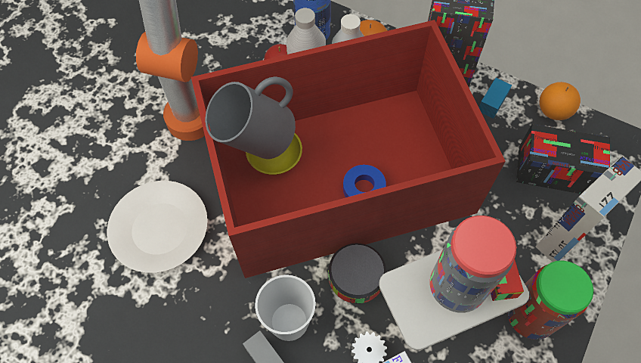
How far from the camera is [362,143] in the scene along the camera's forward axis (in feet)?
3.30

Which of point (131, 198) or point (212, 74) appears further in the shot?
point (131, 198)

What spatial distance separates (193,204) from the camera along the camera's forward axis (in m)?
0.94

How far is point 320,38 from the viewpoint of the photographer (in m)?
0.92

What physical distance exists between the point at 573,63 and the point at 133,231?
1.58 m

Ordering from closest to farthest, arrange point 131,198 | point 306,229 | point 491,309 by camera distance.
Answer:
point 491,309 → point 306,229 → point 131,198

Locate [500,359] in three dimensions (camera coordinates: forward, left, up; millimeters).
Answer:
(843, -255, -253)

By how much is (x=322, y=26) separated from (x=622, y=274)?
111.5 cm

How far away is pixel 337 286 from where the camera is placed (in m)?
0.86

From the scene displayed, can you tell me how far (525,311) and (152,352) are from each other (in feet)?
1.72

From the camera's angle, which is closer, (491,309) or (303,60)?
(491,309)

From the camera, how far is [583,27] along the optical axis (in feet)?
6.59

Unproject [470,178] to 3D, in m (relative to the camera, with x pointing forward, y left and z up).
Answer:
(0.812, -0.205, 0.005)

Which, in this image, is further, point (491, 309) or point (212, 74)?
point (212, 74)

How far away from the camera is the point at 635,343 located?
1.52m

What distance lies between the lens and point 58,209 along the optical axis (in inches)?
37.64

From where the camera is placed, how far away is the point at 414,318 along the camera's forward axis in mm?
737

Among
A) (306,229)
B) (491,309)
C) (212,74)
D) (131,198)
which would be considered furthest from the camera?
(131,198)

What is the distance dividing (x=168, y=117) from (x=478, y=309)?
583mm

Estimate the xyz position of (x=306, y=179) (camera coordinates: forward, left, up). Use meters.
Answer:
(0.974, 0.023, 0.003)

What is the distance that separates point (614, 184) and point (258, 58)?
0.64m

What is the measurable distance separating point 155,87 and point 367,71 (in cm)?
38.8

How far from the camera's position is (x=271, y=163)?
98.4cm
